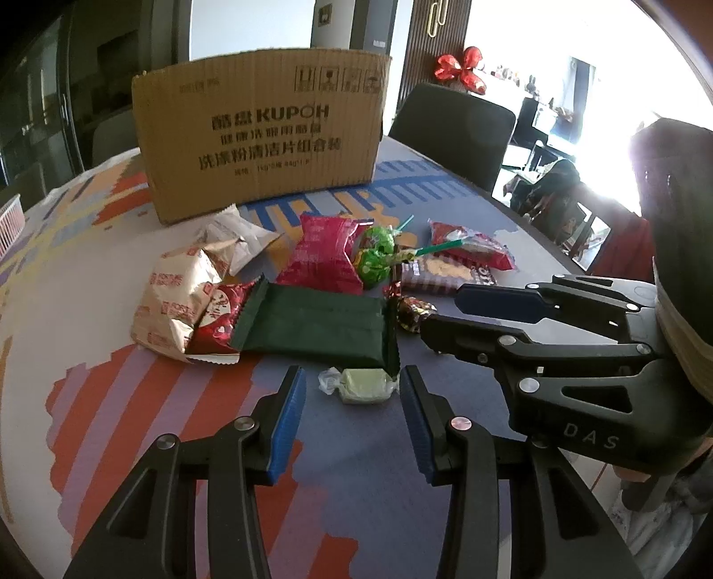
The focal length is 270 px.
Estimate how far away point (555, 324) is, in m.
0.180
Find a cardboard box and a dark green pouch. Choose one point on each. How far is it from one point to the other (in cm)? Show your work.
Cardboard box: at (241, 127), depth ≈ 18.0 cm
Dark green pouch: at (342, 330), depth ≈ 14.7 cm
Offset across the image ≈ 18.3 cm
Depth offset = 18.0 - 14.7 = 3.3 cm
Straight-line distance = √(offset across the image² + depth offset²) = √(18.3² + 3.3²) = 18.6 cm
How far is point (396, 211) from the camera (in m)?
0.256
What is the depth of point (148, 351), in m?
0.133
